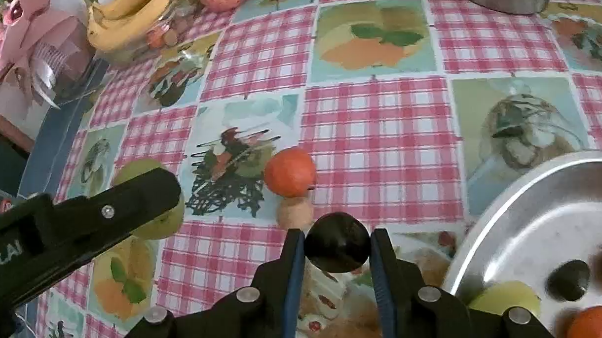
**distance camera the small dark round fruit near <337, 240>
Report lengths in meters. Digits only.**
0.11

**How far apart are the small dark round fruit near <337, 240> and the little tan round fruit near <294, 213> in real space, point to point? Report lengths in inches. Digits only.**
3

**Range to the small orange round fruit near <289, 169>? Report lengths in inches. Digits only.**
8

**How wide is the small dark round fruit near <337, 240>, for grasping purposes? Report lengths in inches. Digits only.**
1

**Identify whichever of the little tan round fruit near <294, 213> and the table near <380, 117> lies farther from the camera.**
table

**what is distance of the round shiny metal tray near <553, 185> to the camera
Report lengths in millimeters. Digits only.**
156

